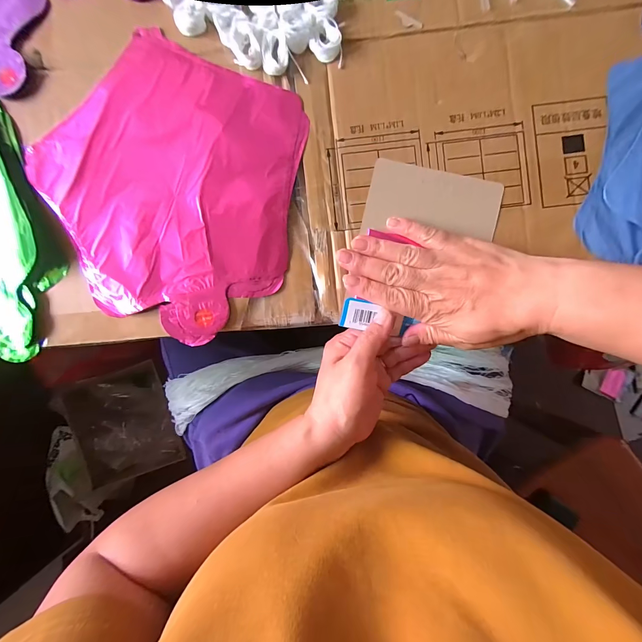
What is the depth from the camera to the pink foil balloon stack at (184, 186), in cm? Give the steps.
Edges: (28, 146), (287, 269)
Physical size parallel to the image plane ≈ 25.7 cm
Apparent size = √((287 - 28)² + (269 - 146)²) = 287 px
Focal length ≈ 310 px
Depth = focal length · physical size / apparent size = 310 · 25.7 / 287 = 27.8 cm
